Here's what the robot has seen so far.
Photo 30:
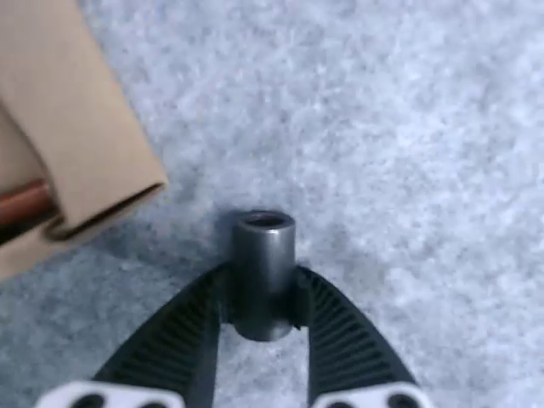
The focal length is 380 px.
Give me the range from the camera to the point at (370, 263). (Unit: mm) 115
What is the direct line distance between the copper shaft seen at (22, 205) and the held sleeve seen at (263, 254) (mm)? 64
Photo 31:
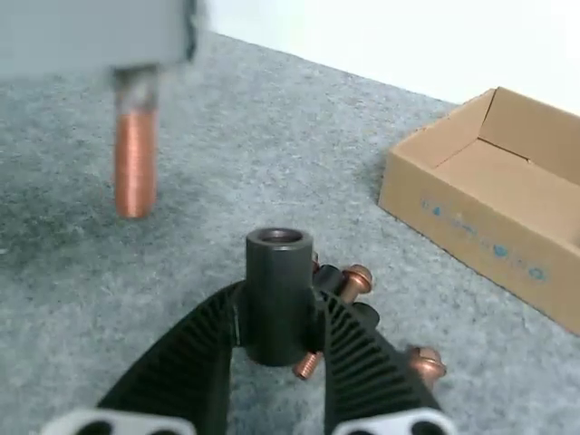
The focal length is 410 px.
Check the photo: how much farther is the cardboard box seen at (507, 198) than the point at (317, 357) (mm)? 105
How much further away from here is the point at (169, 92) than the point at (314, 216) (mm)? 131
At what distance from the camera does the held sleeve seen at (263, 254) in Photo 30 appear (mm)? 105
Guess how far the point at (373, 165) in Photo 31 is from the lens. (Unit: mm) 349
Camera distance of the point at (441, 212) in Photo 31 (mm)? 266
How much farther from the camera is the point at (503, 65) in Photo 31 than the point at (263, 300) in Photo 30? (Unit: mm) 291
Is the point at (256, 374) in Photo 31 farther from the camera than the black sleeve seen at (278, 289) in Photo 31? Yes
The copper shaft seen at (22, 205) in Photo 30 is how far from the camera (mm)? 101
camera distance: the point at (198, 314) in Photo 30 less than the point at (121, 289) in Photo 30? Yes
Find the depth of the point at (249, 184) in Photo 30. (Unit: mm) 110
